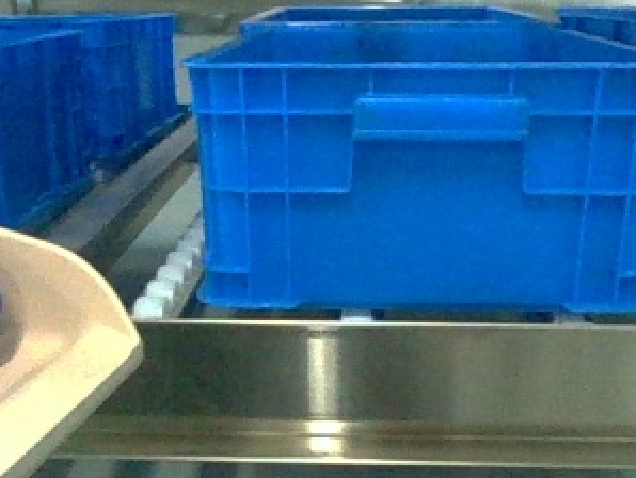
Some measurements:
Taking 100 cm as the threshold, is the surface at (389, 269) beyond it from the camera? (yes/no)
No
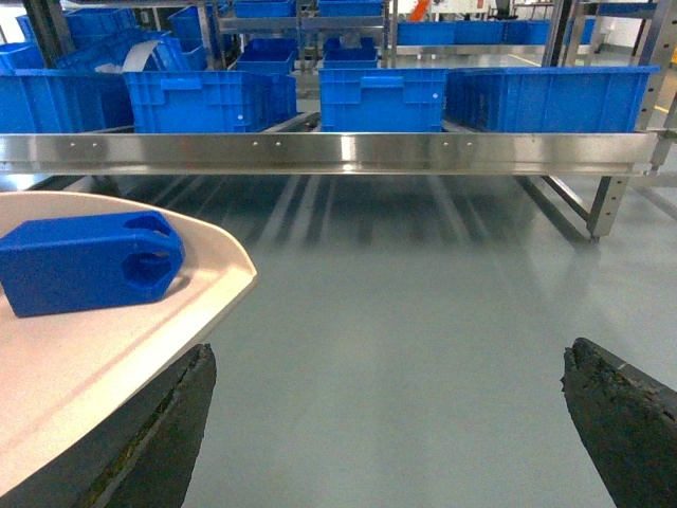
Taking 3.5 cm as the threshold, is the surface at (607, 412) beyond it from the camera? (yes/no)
Yes
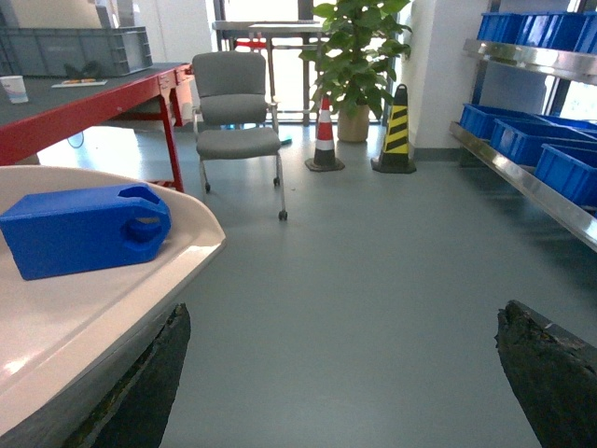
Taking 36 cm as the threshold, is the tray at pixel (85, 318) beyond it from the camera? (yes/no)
No
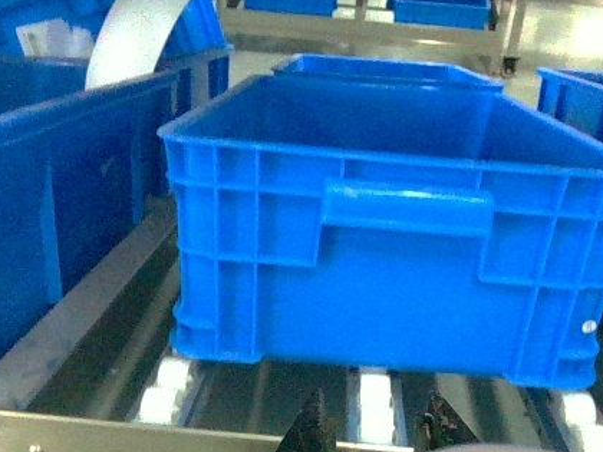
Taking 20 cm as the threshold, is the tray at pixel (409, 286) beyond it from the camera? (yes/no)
Yes
